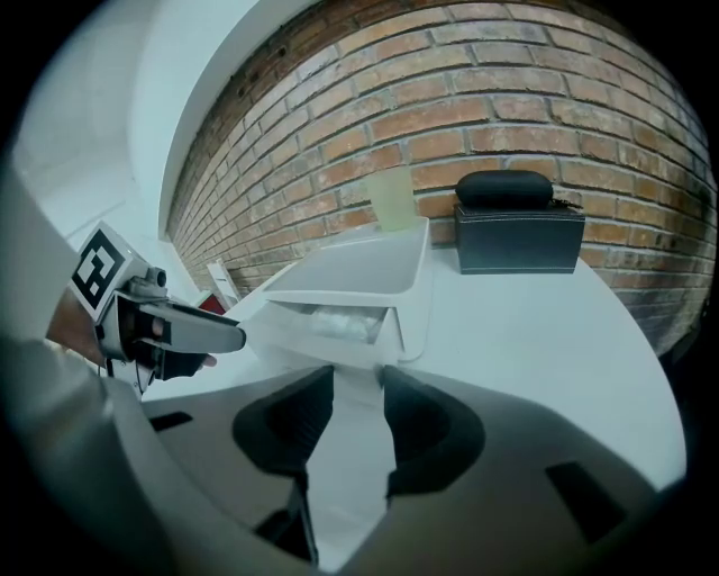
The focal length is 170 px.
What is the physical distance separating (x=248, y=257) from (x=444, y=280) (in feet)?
2.687

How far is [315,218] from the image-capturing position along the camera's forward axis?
45.6 centimetres

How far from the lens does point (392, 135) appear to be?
10.55 inches

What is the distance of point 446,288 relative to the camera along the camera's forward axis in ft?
0.787

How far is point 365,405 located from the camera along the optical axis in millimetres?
128

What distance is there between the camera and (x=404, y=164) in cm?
29.4

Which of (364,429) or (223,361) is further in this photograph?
(223,361)

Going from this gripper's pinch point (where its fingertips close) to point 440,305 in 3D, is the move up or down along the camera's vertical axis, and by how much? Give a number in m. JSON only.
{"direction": "up", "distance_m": 0.026}

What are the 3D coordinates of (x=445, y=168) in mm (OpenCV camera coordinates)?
(166, -226, 267)

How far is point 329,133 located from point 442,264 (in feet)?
1.249

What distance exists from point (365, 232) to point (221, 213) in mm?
771

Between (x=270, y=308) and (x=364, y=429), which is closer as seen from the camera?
(x=364, y=429)

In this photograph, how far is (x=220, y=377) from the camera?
201 millimetres

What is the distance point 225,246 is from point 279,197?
1.924 ft

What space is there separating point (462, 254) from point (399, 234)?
0.342 feet

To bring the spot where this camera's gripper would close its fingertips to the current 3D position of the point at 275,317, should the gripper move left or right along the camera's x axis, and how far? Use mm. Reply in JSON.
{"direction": "left", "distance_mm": 101}

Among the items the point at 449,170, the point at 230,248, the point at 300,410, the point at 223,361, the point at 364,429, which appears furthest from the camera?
the point at 230,248

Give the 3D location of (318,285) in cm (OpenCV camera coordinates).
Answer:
(-4.2, -0.1, 17.4)

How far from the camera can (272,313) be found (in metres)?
0.203

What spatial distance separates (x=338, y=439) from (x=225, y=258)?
43.81 inches

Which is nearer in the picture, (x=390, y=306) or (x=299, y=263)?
(x=390, y=306)

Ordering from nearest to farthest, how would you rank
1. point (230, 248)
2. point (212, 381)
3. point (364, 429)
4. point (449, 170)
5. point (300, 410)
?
1. point (300, 410)
2. point (364, 429)
3. point (212, 381)
4. point (449, 170)
5. point (230, 248)

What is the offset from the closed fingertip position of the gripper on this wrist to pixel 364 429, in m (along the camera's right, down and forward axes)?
(0.011, 0.065, 0.008)

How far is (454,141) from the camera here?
0.758ft

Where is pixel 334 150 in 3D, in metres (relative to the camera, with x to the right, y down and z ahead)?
(-0.057, -0.313, 0.327)

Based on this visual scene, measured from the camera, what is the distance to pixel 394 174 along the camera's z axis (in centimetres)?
21.5

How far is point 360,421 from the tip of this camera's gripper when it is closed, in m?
0.064
